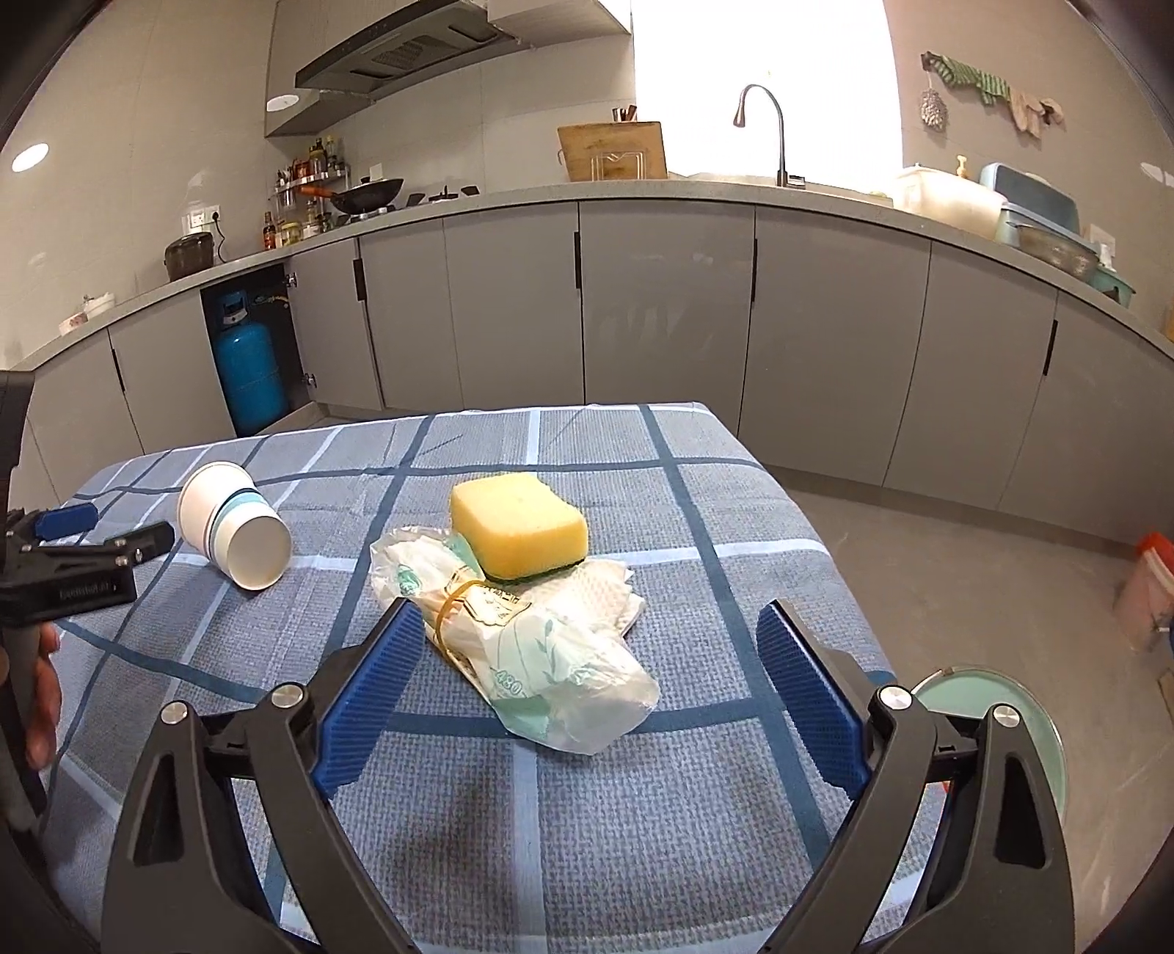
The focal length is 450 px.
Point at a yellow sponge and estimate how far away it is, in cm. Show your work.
Position in the image: (518, 525)
Edge pixels: (464, 538), (578, 510)
Apparent size = sqrt((578 - 464)**2 + (538 - 510)**2) = 117 px
Actual size ~ 5.8 cm
Depth = focal length * actual size / apparent size = 450 * 5.8 / 117 = 22.3 cm
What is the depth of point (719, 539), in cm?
26.8
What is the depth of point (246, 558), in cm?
21.4
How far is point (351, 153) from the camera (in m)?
1.605
